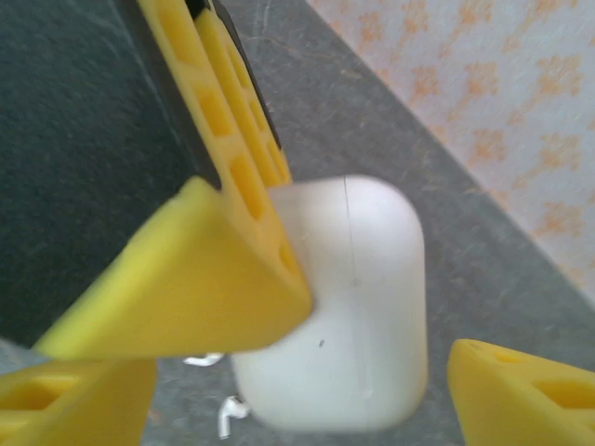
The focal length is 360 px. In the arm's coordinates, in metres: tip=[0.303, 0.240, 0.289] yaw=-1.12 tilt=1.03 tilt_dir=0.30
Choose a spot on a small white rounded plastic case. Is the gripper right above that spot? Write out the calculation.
Small white rounded plastic case: pixel (348, 372)
Where the gripper would land: (302, 356)
Offset right in the image ≈ 0.005 m
Offset up in the image ≈ -0.007 m
Image right, in the arm's axes = (cos(yaw), sin(yaw)) = (cos(-1.12), sin(-1.12)) = (0.436, -0.900)
Image up, in the arm's axes = (-sin(yaw), cos(yaw)) = (0.900, 0.436)
Move = offset right × image right + offset up × image up = 0.005 × (0.436, -0.900) + (-0.007) × (0.900, 0.436) = (-0.004, -0.008) m
Target = tip + move = (0.303, 0.240) + (-0.004, -0.008) = (0.299, 0.232) m
Distance to move = √((-0.004)² + (-0.008)²) = 0.009 m
Lined up (within 0.02 m)? 0.009 < 0.02, so yes
